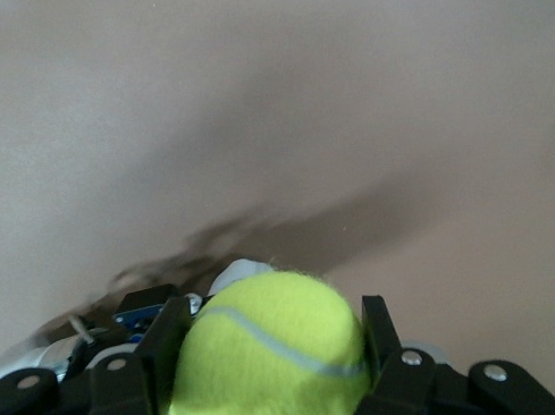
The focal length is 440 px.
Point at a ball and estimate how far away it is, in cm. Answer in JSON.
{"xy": [269, 349], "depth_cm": 12.2}
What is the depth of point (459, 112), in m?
0.428
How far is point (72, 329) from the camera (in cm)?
54.3
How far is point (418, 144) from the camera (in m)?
0.443
